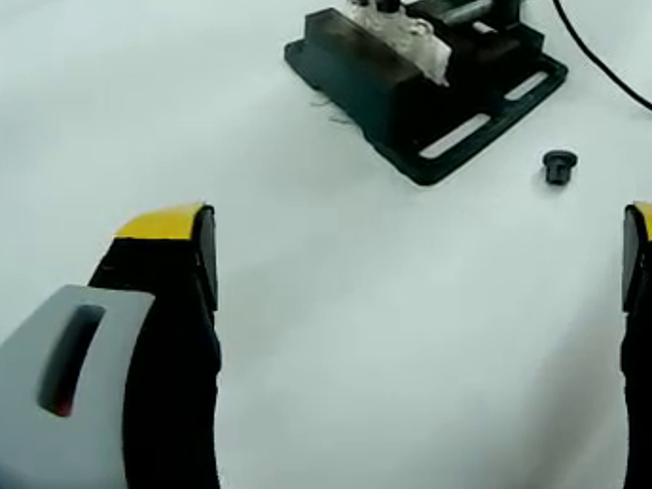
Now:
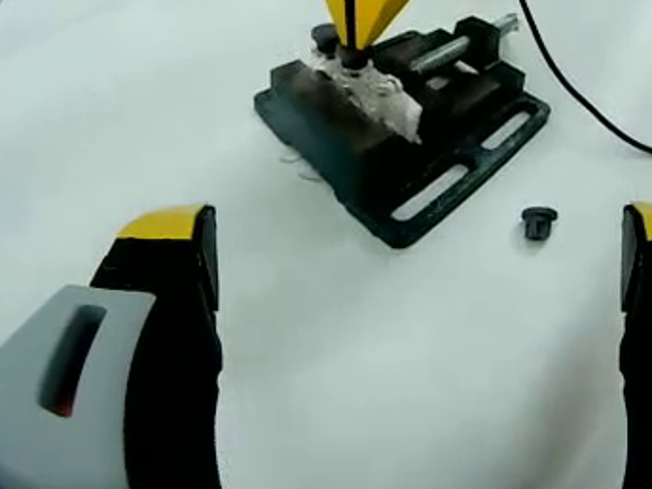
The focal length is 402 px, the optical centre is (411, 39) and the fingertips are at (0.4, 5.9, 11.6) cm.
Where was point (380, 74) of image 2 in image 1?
[411, 19]
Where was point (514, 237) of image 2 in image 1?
[535, 181]
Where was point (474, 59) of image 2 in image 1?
[496, 20]
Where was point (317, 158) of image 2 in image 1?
[346, 99]
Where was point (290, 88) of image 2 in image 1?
[323, 32]
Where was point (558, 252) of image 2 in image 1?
[578, 197]
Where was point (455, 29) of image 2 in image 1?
out of view
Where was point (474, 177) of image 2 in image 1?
[497, 124]
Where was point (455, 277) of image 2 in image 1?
[480, 215]
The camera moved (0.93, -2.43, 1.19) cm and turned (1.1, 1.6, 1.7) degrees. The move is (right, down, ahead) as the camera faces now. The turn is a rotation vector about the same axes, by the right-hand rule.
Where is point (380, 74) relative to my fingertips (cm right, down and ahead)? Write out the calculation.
Same point in image 1: (411, 19)
Lens distortion: small
Without the rotation = (411, 19) rotated by (-1.1, -1.6, -1.7) degrees = (399, 27)
Parallax in y = 27 - 74 = -47 px
Pixels from centre = 27 - 39 = -12 px
Depth = (focal length * move down - pixels from centre * move ahead) / parallax = (402 * (-2.43) - (-12) * 1.19) / (-47) = (-976.86 - (-14.28)) / (-47) = -962.58 / (-47) = 20.5 cm
Right of the camera = (x - centre x) * depth / focal length = (380 - 411) * 20.5 / 402 = -1.6 cm
Down from the camera = (y - centre y) * depth / focal length = (74 - 39) * 20.5 / 402 = 1.8 cm
From the fingertips = (right, down, depth) - fingertips = (-1.6, 1.8, 20.5) - (0.4, 5.9, 11.6) = (-2.0, -4.1, 8.9) cm
Between the fingers? no
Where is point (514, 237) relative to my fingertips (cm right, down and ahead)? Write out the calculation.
Same point in image 1: (535, 181)
Lens distortion: too large to triangulate
Depth by eye: about 18.0 cm
Right of the camera: about 5.2 cm
Down from the camera: about 10.0 cm
From the fingertips = (right, down, depth) - fingertips = (5.2, 10.0, 18.0) - (0.4, 5.9, 11.6) = (4.8, 4.1, 6.4) cm
Between the fingers? no
